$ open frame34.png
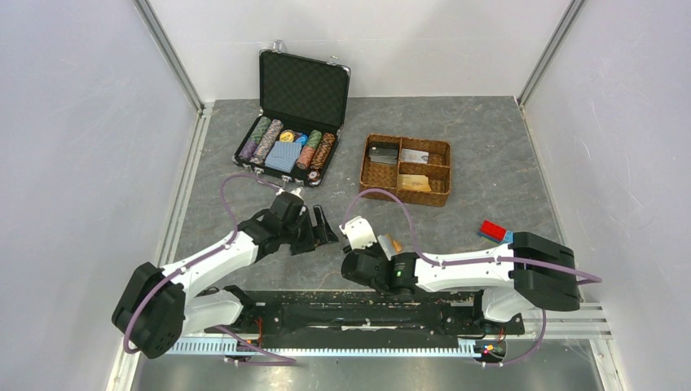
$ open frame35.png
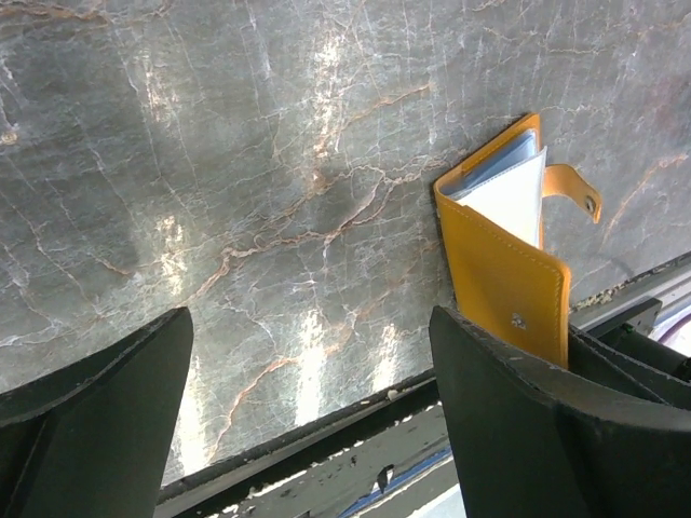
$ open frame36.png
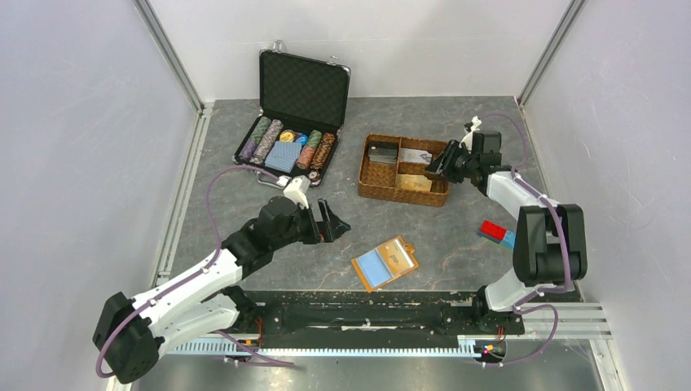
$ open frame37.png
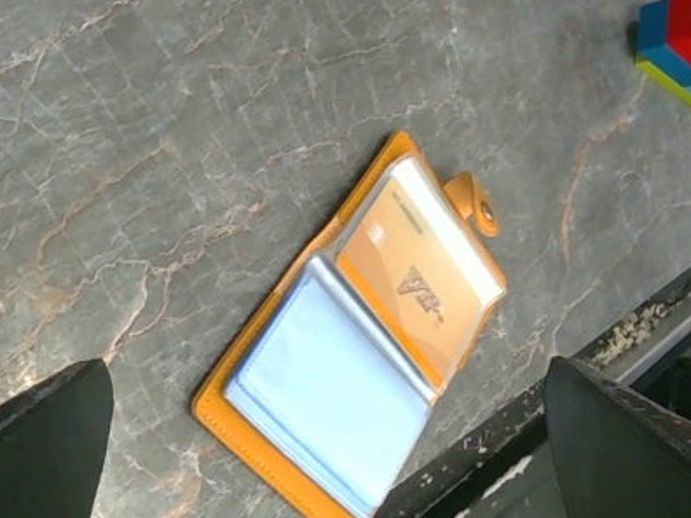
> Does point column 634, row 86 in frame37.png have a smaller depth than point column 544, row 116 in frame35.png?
no
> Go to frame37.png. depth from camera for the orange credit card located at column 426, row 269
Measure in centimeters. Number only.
34.3
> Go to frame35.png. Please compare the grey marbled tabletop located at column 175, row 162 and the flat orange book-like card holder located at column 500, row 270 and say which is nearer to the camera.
grey marbled tabletop
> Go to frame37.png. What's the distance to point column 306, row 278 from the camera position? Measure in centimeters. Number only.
30.2
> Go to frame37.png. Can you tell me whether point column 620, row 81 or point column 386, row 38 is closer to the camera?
point column 386, row 38
